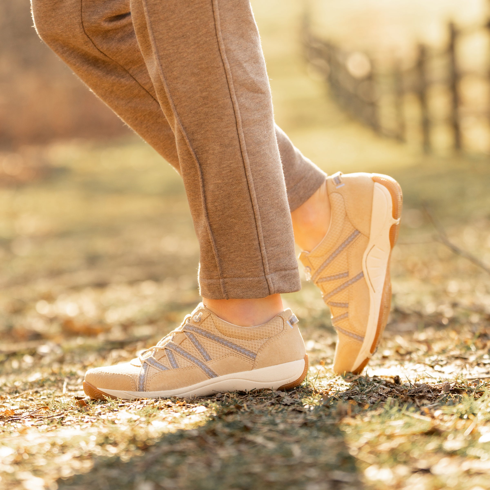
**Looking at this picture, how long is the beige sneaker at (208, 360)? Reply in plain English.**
Looks like 263 mm.

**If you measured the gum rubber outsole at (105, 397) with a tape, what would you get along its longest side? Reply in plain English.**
I make the gum rubber outsole at (105, 397) about 265 mm.

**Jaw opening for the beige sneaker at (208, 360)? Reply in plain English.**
I'd put it at 106 mm.

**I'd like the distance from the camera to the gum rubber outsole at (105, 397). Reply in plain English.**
Roughly 1088 mm.

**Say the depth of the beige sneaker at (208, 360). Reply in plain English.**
1078 mm, roughly.

